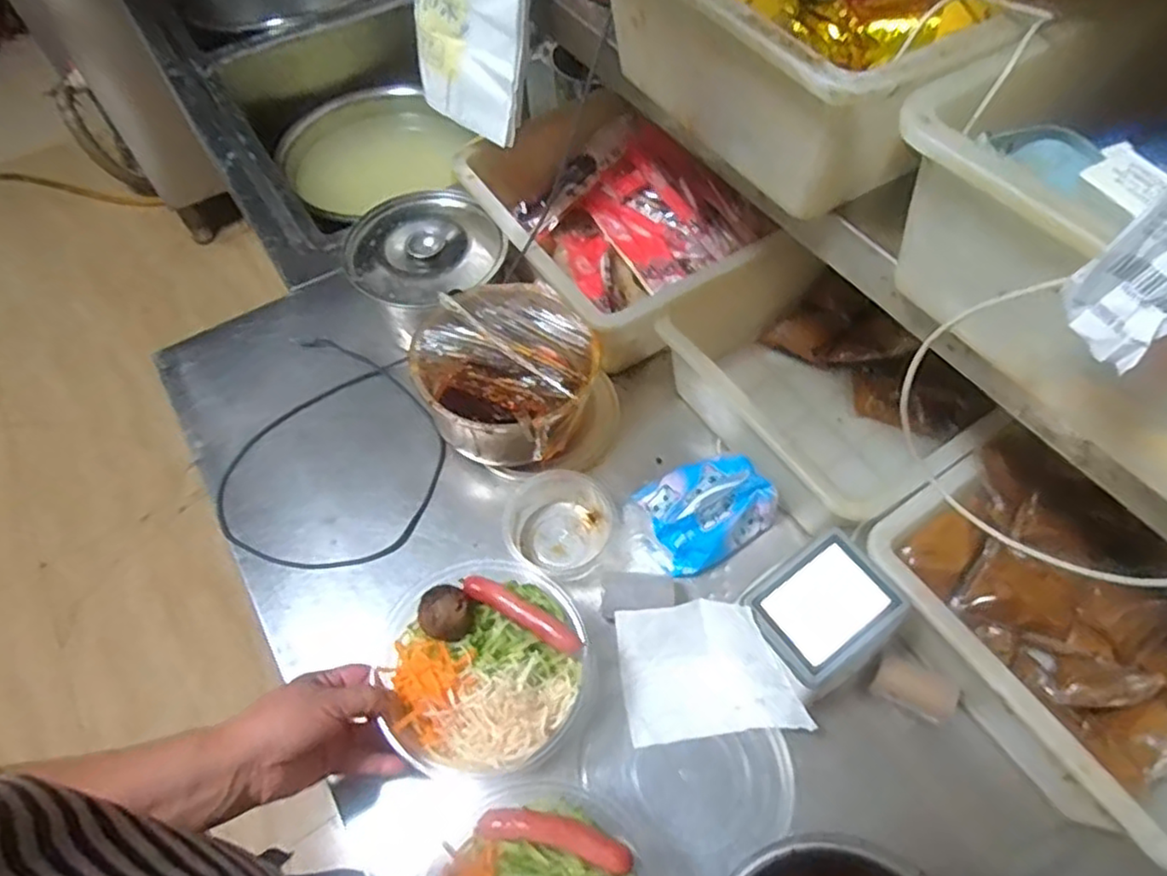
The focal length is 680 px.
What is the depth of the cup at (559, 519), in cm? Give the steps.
Edge pixels: (503, 521), (615, 521)
Physical span: about 10.8 cm
Span in the image = 615 - 503 = 112 px
Distance = focal length * physical span / span in the image = 680 * 10.8 / 112 = 65.6 cm
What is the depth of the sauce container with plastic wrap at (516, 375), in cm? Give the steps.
Edge pixels: (408, 367), (601, 367)
Physical span: about 19.7 cm
Span in the image = 601 - 408 = 193 px
Distance = focal length * physical span / span in the image = 680 * 19.7 / 193 = 69.4 cm
